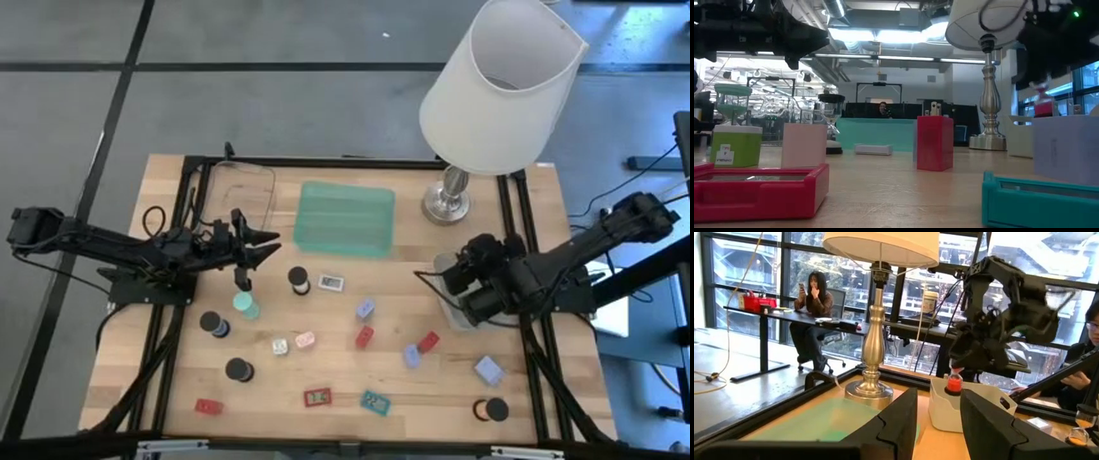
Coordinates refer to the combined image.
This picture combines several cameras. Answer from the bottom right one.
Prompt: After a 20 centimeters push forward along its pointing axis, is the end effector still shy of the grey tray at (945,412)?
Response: Yep

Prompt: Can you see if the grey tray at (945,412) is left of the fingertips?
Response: Nope

